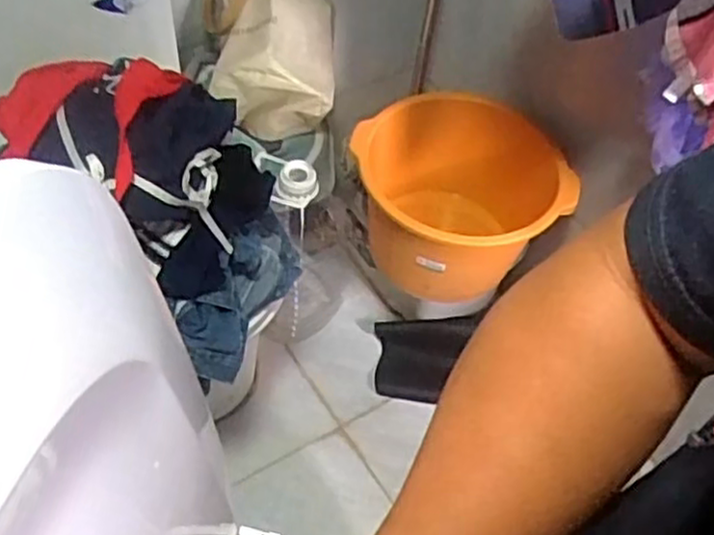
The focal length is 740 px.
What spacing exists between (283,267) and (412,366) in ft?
1.693

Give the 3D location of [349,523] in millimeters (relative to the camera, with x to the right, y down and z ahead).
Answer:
(-14, 454, 1299)

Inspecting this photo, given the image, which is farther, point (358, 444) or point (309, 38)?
point (358, 444)

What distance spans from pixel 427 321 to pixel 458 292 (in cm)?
18.8

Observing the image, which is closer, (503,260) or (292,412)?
(503,260)

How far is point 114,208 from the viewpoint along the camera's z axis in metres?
0.240

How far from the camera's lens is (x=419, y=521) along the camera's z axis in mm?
312

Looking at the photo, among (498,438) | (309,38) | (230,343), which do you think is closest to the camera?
(498,438)

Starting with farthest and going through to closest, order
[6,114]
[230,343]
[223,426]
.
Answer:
[223,426] > [230,343] > [6,114]

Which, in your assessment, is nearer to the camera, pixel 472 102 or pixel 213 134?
pixel 213 134

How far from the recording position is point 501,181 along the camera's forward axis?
51.67 inches

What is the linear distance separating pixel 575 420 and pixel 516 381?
0.028 m

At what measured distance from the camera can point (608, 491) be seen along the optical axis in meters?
0.317

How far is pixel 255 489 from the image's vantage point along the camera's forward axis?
4.240ft

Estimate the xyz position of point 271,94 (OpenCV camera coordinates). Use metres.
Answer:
(-0.134, -0.268, 1.152)

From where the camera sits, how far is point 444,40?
1249mm

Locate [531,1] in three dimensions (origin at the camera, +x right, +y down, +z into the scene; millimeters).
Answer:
(242, -371, 1058)

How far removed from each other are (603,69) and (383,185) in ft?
1.250

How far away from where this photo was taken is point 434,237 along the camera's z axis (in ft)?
3.645

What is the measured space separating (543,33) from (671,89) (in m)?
0.338

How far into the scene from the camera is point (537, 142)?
1270 millimetres

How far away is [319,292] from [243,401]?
254 millimetres

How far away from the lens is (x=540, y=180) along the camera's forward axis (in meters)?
1.317
